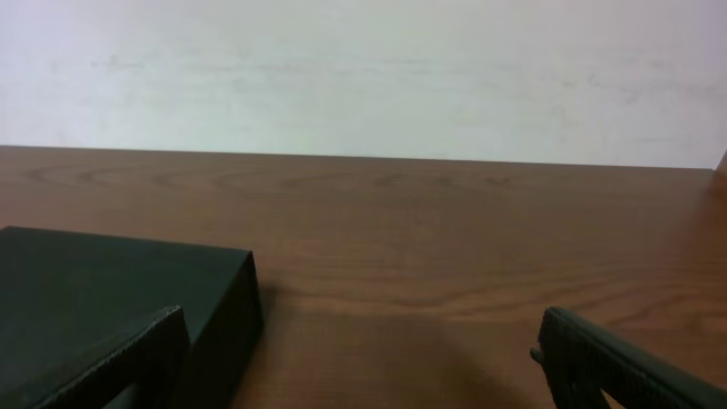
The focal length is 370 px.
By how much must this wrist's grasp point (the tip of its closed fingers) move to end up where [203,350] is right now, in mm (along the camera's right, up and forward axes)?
(-89, -49, 114)

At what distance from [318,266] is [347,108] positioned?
27.7cm

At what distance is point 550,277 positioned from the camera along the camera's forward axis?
36.9 centimetres

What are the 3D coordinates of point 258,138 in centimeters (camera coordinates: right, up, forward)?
(-16.3, 10.4, 59.2)

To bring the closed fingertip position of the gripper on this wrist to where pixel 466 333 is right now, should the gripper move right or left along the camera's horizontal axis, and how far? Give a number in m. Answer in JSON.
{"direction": "right", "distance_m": 0.089}

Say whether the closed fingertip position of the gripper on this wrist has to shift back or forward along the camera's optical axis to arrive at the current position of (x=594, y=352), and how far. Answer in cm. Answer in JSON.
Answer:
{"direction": "back", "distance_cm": 2.1}

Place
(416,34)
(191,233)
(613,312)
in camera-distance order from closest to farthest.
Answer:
(613,312), (191,233), (416,34)

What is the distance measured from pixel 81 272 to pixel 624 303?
44.5 cm

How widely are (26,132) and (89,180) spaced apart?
20.4 cm

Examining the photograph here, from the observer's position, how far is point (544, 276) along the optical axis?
370mm

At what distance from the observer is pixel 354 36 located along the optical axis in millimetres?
505

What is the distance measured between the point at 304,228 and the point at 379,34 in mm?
284

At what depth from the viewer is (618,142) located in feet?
1.89

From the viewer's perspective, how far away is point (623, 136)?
0.57m

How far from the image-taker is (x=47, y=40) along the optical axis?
21.00 inches

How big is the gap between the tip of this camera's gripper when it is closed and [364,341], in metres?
0.22

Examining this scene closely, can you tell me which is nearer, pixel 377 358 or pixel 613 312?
pixel 377 358

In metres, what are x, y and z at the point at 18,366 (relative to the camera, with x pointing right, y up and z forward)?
(-0.171, -0.082, 0.184)

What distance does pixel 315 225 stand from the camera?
442 mm

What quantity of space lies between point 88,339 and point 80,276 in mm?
61

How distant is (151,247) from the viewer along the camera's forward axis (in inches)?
10.59

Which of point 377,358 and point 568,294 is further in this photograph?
point 568,294

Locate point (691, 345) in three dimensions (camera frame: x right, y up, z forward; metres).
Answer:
(0.272, -0.118, 0.300)

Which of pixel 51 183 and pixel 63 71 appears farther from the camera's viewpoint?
pixel 63 71

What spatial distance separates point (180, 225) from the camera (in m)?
0.43

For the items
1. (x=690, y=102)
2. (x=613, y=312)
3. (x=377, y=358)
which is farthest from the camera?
(x=690, y=102)

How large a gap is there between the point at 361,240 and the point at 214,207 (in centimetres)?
20.0
